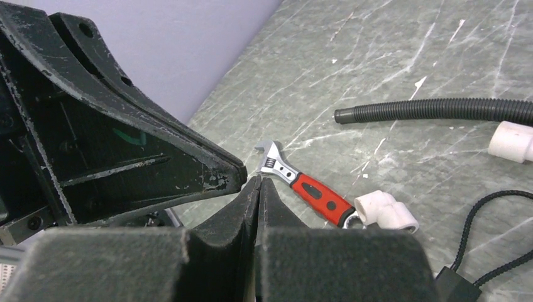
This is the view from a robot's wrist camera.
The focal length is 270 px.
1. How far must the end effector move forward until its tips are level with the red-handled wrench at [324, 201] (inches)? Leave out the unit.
4.2
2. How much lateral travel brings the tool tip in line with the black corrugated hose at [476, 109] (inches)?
9.7 to the right
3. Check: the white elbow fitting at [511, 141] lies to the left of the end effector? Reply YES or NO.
NO
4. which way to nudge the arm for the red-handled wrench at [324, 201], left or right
right
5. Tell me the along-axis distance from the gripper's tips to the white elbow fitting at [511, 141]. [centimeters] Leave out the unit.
9.9
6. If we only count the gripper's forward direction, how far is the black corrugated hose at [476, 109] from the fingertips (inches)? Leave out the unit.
6.3
